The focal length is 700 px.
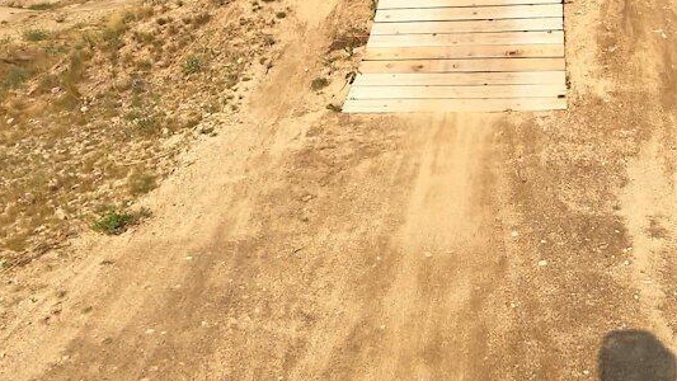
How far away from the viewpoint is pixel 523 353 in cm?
810

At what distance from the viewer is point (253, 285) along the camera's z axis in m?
10.1

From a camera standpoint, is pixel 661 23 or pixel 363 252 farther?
pixel 661 23

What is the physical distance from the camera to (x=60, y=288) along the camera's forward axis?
10846 millimetres

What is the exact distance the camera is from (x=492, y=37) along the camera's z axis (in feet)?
50.3

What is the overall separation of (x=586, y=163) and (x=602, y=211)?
1444 millimetres

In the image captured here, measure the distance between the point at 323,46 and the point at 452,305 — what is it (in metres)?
8.99

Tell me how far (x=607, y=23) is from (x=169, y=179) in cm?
984

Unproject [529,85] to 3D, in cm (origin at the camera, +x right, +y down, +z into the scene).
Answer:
(390, -214, 1380)

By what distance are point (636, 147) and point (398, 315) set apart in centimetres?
560

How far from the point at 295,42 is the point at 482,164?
21.8 ft

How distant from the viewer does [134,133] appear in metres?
14.9

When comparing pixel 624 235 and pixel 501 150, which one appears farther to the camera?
pixel 501 150

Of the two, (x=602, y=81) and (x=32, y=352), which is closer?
(x=32, y=352)

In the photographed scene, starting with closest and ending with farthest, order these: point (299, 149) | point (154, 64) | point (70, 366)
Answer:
point (70, 366)
point (299, 149)
point (154, 64)

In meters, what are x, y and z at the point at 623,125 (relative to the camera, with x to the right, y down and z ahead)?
(5.25, -1.20, 12.29)

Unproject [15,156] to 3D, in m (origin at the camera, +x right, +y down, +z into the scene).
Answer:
(-6.34, -0.72, 15.10)

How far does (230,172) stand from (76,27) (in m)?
17.1

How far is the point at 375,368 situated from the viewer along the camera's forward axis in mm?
8381

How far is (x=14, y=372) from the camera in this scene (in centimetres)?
932

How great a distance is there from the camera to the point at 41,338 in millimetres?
9876

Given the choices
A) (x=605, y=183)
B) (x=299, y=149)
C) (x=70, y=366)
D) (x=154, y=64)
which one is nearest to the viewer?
(x=70, y=366)

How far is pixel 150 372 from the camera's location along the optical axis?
8921mm
